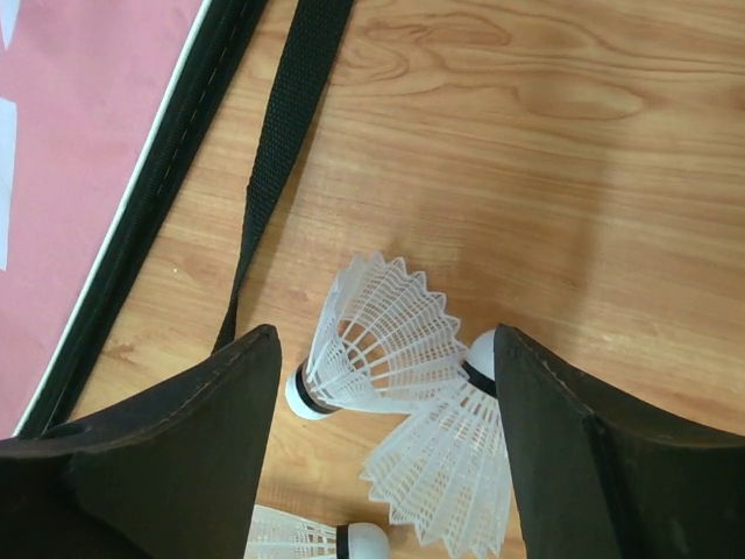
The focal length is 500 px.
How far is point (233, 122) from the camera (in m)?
0.21
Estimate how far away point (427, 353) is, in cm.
20.5
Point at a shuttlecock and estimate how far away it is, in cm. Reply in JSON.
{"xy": [387, 349], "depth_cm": 20.2}
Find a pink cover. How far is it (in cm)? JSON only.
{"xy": [34, 78], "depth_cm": 20.9}
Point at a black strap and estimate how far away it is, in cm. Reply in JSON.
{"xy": [318, 23], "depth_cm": 18.6}
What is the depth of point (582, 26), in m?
0.17
